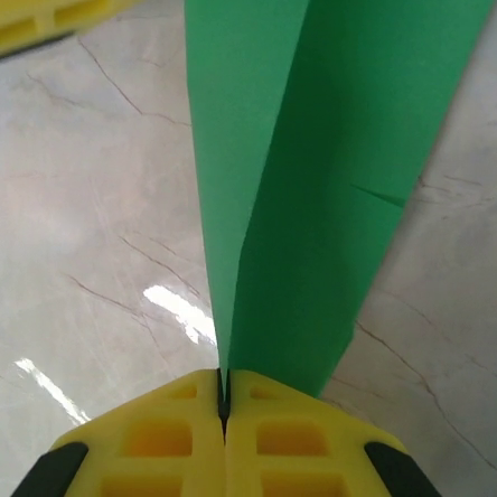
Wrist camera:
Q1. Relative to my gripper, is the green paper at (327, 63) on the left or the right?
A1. right

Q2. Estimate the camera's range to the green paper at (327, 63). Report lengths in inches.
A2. 3.3

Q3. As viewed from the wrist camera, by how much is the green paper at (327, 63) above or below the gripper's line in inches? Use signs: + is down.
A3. -2.5

